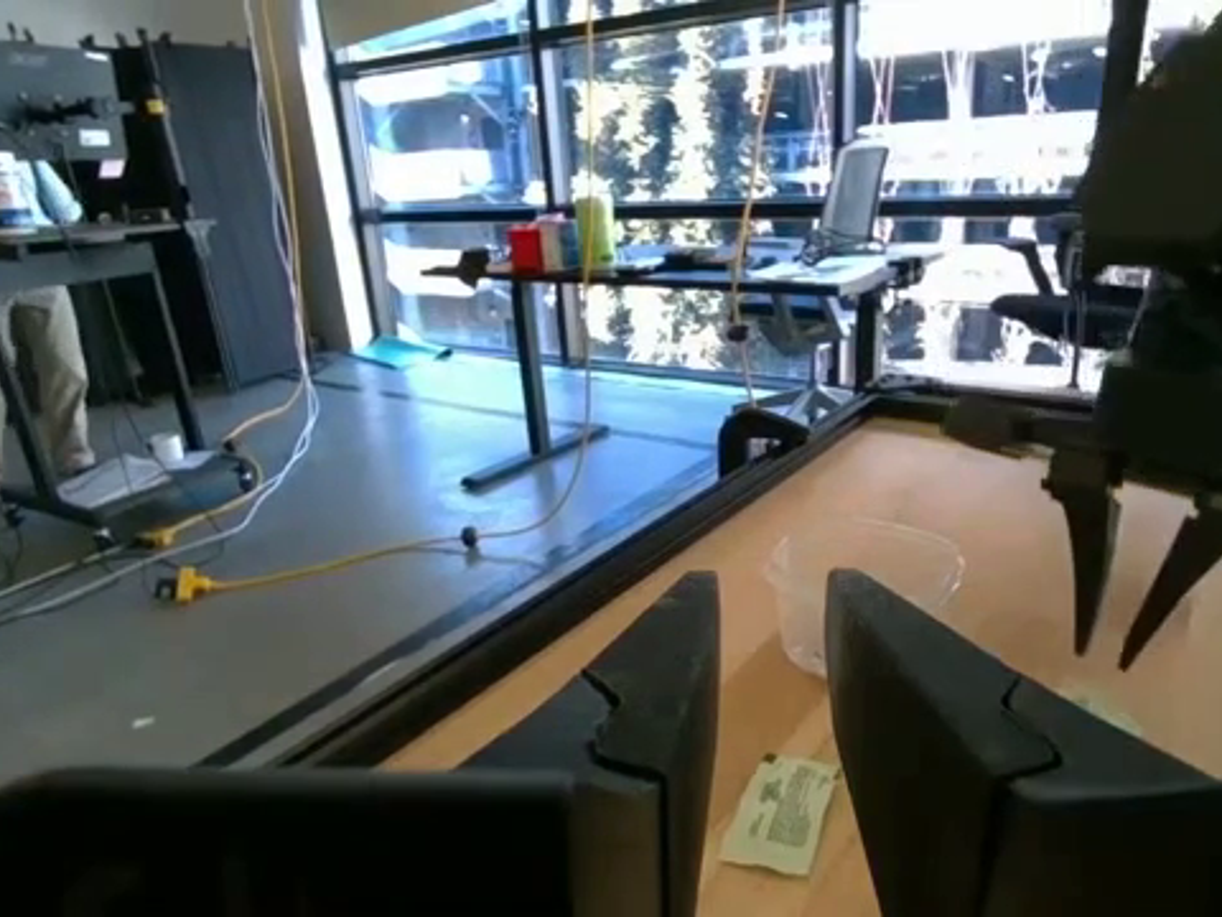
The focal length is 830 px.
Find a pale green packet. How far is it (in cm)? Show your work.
Position in the image: (772, 836)
Edge pixels: (740, 801), (821, 826)
Apparent size = √((821 − 740)² + (826 − 801)²) = 85 px
True size ≈ 3.2 cm
Depth = focal length × true size / apparent size = 830 × 3.2 / 85 = 31.2 cm
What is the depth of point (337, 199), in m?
4.443
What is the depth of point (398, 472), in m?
3.107
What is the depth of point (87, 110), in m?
2.511
